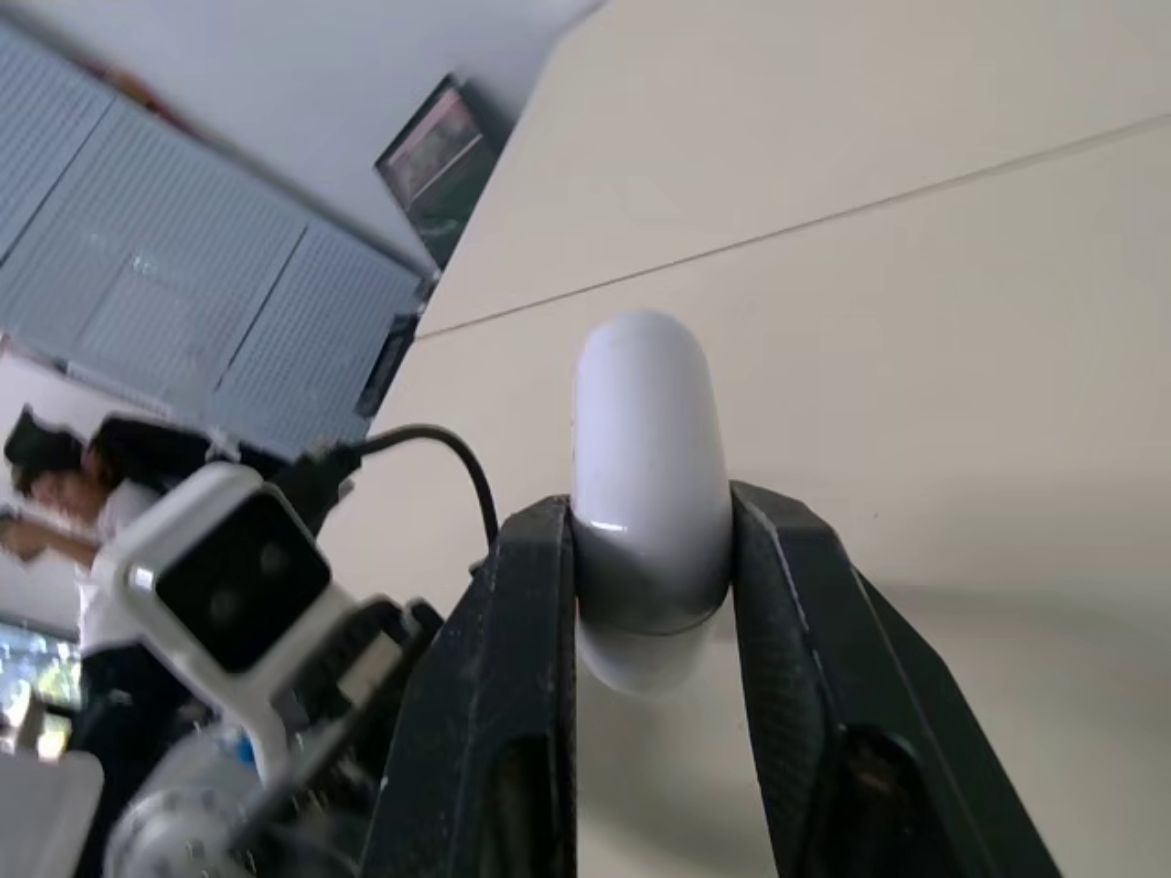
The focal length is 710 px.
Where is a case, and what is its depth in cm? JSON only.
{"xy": [643, 492], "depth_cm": 8.6}
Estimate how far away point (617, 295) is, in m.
0.420
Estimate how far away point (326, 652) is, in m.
0.203
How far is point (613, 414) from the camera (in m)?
0.095
